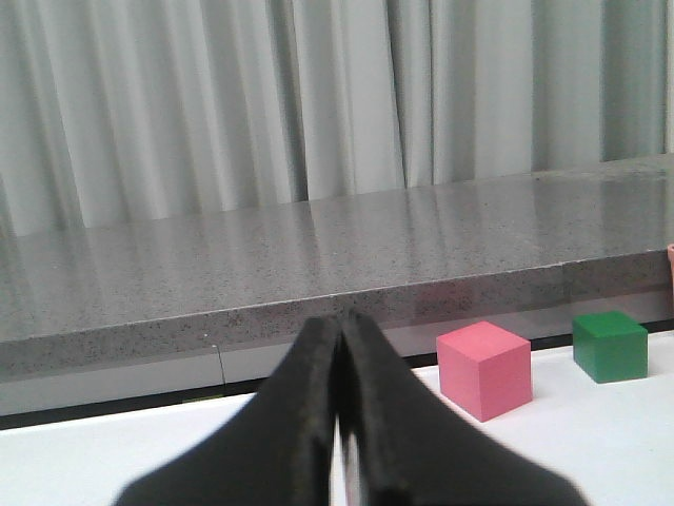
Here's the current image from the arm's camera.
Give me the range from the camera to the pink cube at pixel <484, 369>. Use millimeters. 454 millimeters
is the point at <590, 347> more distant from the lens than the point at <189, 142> no
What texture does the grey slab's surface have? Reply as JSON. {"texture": "speckled"}
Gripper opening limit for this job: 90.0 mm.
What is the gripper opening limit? 90.0 mm
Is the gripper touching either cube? No, the dark gripper isn't touching either cube.
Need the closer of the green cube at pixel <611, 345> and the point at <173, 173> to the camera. the green cube at pixel <611, 345>
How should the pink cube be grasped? Open the jaws and grip it squarely across two opposite side faces.
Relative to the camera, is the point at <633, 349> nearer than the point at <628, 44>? yes
